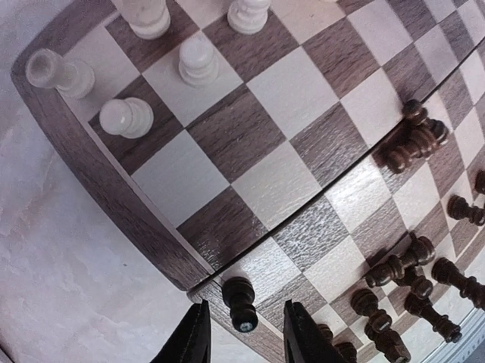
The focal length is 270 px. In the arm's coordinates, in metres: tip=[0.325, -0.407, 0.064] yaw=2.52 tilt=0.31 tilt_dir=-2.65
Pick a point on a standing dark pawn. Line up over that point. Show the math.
Standing dark pawn: pixel (239, 301)
Spot straight below the gripper: (243, 301)
Offset right in the image ≈ 0.000 m
Offset up in the image ≈ -0.003 m
Image right, in the arm's axes = (cos(yaw), sin(yaw)) = (cos(2.52), sin(2.52)) = (-0.813, 0.582)
Image up, in the arm's axes = (-sin(yaw), cos(yaw)) = (-0.582, -0.813)
Move = offset right × image right + offset up × image up = 0.000 × (-0.813, 0.582) + (-0.003) × (-0.582, -0.813) = (0.002, 0.002) m
Target = tip + move = (0.325, -0.407) + (0.002, 0.002) = (0.327, -0.405) m
Length of the move = √(0.002² + 0.002²) = 0.003 m
Lined up before moving (within 0.02 m)? 0.003 < 0.02, so yes
